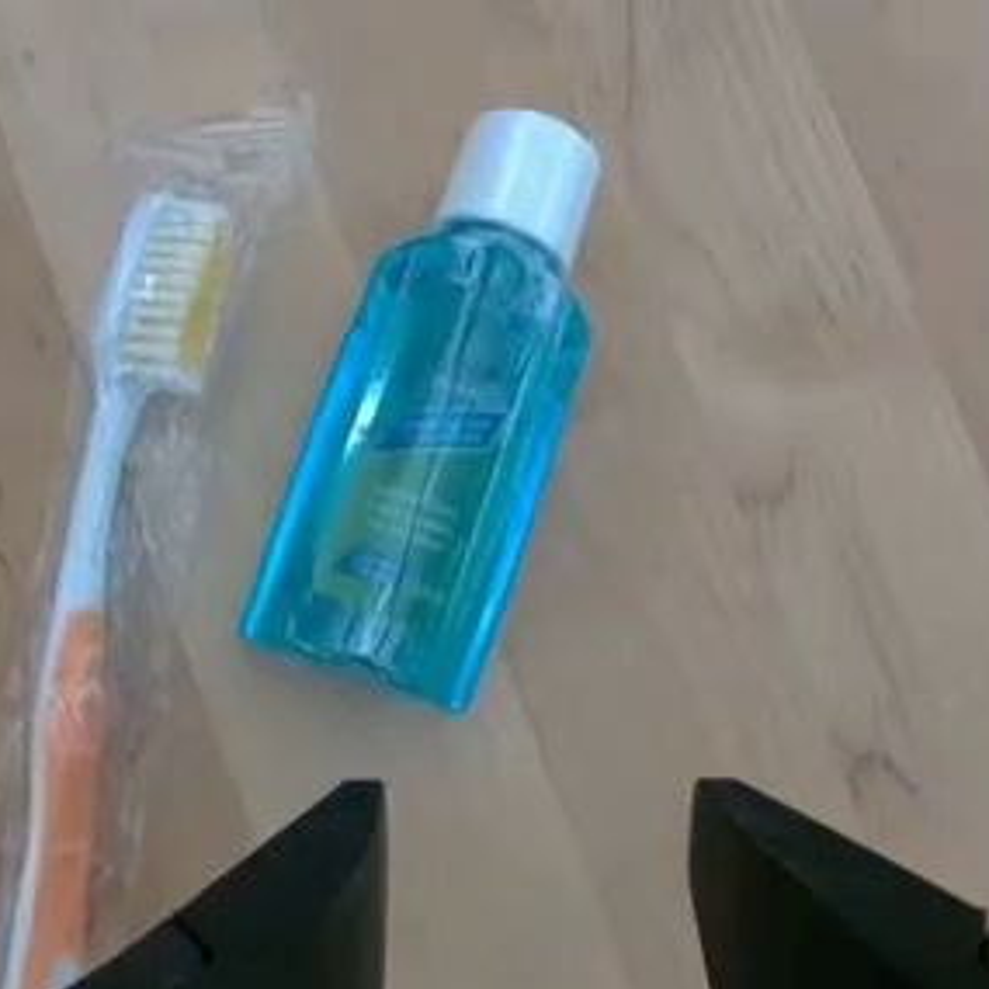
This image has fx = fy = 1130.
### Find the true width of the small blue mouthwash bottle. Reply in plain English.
Maybe 3.6 cm.

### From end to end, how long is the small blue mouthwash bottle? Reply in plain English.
Probably 9.0 cm.

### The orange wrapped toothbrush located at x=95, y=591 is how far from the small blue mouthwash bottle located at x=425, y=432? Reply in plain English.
I get 5.4 cm.

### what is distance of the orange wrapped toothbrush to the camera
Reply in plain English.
Maybe 16.7 cm.

